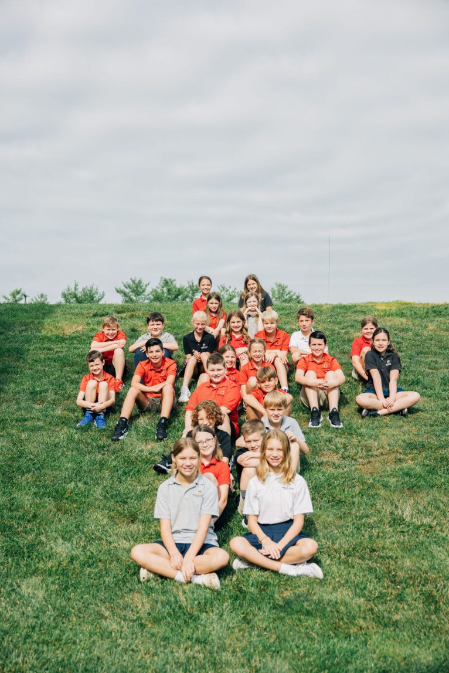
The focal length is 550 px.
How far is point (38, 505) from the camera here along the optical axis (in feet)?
19.4

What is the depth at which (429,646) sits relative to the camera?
3.65m

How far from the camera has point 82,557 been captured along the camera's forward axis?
497cm

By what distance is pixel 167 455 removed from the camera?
6956mm

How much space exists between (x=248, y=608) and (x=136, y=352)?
5775 mm

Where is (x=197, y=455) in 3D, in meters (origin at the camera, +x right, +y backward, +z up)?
(-0.25, -5.05, -1.09)

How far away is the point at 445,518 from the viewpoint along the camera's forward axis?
215 inches

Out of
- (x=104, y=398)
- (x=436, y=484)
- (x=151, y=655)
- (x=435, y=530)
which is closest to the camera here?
(x=151, y=655)

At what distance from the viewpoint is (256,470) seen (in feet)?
17.5

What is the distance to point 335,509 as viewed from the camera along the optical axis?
5827 mm

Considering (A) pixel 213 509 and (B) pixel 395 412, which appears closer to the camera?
(A) pixel 213 509

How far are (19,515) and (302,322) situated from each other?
5484mm

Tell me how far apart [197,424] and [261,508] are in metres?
1.68

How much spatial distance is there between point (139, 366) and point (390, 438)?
151 inches

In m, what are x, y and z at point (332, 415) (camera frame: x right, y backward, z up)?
(1.61, -8.17, -1.18)

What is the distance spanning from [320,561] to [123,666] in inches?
79.0

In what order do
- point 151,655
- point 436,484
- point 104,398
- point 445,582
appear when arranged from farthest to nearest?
1. point 104,398
2. point 436,484
3. point 445,582
4. point 151,655

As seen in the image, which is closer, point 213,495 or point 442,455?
point 213,495

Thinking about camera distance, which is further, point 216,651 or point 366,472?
point 366,472

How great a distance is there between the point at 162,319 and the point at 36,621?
600 cm

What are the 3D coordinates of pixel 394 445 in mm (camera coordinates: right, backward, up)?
(2280, -7382, -1463)

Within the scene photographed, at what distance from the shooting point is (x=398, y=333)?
13.2 m

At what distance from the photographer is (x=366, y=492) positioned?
616 centimetres
